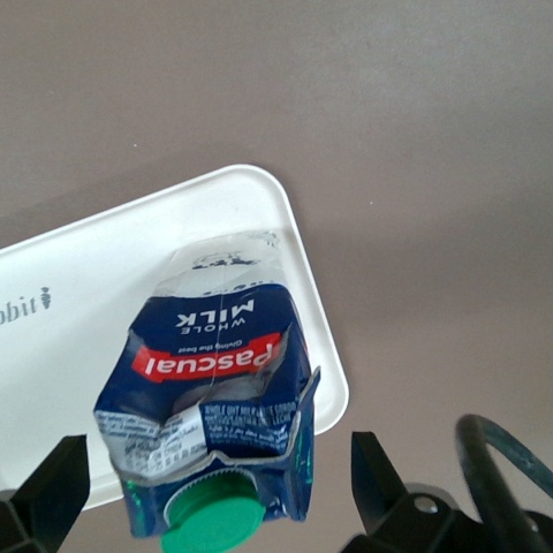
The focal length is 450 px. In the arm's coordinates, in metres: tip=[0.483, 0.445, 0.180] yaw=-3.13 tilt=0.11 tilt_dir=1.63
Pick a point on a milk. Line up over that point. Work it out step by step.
Milk: at (213, 427)
Going straight down, the gripper lands at: (220, 440)
Offset right in the image ≈ -0.001 m
Offset up in the image ≈ 0.022 m
Image right, in the arm's axes = (cos(yaw), sin(yaw)) = (cos(-3.13), sin(-3.13)) = (-1.000, -0.012)
Image up, in the arm's axes = (-sin(yaw), cos(yaw)) = (0.012, -1.000)
Move = offset right × image right + offset up × image up = -0.001 × (-1.000, -0.012) + 0.022 × (0.012, -1.000) = (0.001, -0.022) m
Goal = tip + move = (0.483, 0.445) + (0.001, -0.022) = (0.484, 0.423) m
Length of the move = √(0.001² + (-0.022)²) = 0.022 m
Lined up to begin with (within 0.02 m)? 0.022 ≥ 0.02, so no
